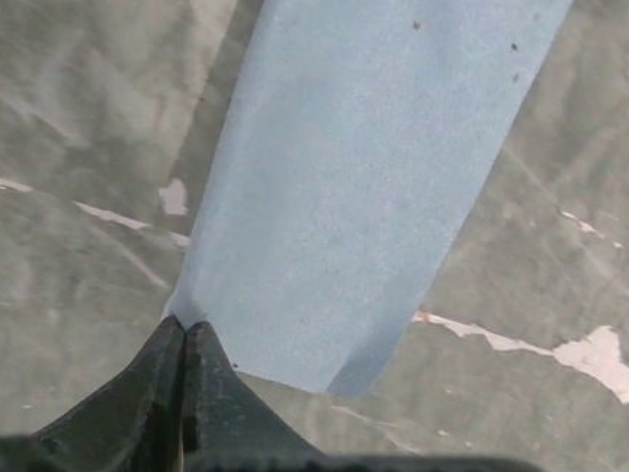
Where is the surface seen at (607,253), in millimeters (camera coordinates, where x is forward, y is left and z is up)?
(178, -76, -5)

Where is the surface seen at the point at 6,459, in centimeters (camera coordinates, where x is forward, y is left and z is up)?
(3.1, 1.7, -1.2)

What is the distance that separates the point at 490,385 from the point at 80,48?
0.139 m

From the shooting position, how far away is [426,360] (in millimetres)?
176

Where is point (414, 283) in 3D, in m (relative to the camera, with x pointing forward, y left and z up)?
(0.168, -0.025, -0.012)

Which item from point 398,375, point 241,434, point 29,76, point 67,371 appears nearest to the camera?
point 241,434

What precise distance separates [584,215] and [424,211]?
0.142 ft

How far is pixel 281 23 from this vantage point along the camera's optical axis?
5.49 inches

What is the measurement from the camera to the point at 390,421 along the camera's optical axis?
7.10 inches

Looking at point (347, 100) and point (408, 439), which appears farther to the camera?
point (408, 439)

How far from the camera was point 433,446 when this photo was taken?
186 mm

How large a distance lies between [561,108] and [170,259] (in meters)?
0.101

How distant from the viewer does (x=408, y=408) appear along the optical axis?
180mm

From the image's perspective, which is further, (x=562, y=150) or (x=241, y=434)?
(x=562, y=150)

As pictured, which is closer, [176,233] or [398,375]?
[176,233]

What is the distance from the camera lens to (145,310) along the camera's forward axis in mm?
154

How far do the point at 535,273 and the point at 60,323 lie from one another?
0.124m

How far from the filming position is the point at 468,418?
18.6 centimetres

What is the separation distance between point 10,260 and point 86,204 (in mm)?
24

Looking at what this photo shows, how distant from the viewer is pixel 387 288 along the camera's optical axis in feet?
0.545

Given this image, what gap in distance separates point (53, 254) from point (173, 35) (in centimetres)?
5.9

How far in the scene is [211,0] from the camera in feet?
0.449

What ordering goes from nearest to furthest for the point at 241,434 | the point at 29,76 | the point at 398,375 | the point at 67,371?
1. the point at 241,434
2. the point at 29,76
3. the point at 67,371
4. the point at 398,375
